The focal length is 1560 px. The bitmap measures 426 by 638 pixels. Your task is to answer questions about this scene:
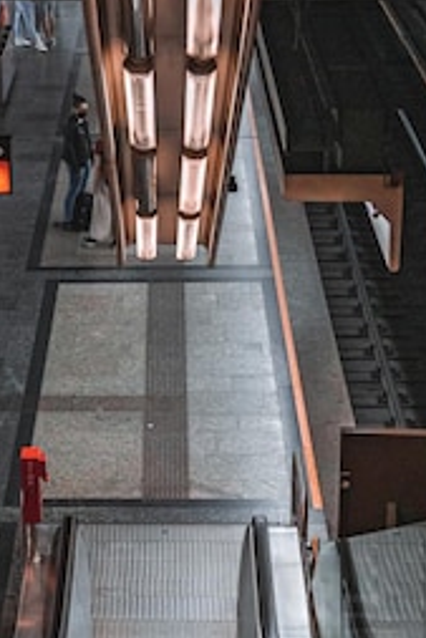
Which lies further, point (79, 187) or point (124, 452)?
point (79, 187)

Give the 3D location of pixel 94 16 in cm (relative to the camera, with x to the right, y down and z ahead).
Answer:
(-38, -98, 502)

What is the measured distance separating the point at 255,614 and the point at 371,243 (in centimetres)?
874

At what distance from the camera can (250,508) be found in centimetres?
1014

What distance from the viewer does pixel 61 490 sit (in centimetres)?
1033

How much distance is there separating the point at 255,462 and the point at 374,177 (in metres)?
2.45

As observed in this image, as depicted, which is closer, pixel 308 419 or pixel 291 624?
pixel 291 624

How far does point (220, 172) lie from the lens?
25.9ft

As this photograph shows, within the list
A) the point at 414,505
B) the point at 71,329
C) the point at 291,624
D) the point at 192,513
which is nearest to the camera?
the point at 291,624

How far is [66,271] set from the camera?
1390 centimetres

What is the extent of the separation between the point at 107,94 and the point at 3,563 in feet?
13.1

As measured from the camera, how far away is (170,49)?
5543mm

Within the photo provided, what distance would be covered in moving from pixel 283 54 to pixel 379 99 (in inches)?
67.9

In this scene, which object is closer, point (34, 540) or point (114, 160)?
point (114, 160)

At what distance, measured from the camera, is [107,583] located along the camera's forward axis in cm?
942

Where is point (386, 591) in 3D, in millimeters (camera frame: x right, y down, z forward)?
(757, 1187, 6837)

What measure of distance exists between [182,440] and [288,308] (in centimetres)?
238

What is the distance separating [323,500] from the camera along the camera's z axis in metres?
10.4

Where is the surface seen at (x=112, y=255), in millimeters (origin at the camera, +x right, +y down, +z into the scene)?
(-926, -579, 14268)

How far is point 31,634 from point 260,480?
3.86 m

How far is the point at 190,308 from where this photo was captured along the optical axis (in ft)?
43.2

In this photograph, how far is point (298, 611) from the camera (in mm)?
6864

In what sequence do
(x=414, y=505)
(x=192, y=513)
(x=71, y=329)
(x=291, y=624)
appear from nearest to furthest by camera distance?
(x=291, y=624) < (x=414, y=505) < (x=192, y=513) < (x=71, y=329)
